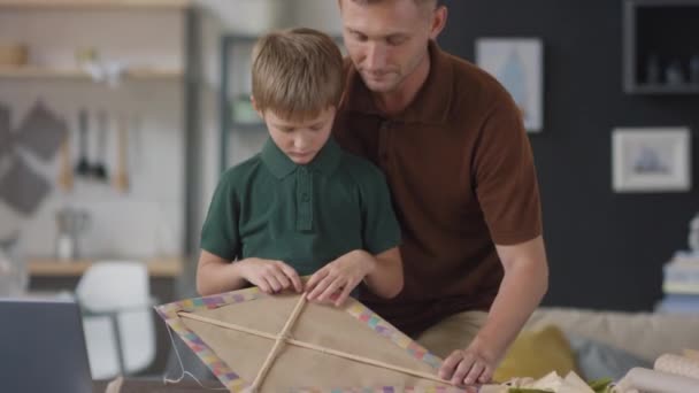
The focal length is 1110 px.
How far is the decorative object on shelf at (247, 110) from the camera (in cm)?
630.9
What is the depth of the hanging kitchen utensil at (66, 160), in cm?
664.5
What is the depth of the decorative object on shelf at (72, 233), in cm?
639.1
